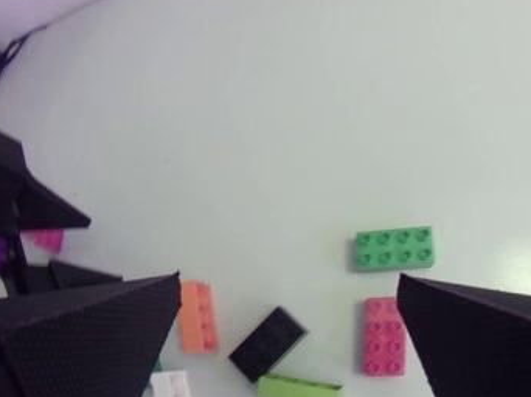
Q1. Which way in the image, up or down, should the robot move the red brick at (384, 337) to put it at the green brick at (396, 248)?
A1. Up.

Q2. Is the green brick at (396, 248) narrow enough for the fingers, given they open to 50 mm?
A2. Yes.

Q3. For the red brick at (384, 337), the stationary target, which direction must the orange brick at (199, 317) be moved horizontally in the image?
A3. Right.

Q4. left or right: which way does the black brick at (274, 341) go to reach the green brick at (396, 248)?
A4. Right.

Q5. The orange brick at (199, 317) is the target. Which way does the lime brick at (298, 391) have to move in the image to reach it, right or left?
A5. Left.

Q6. Does the green brick at (396, 248) need to move down or up in the image so that it reaches the black brick at (274, 341)?
A6. Down.

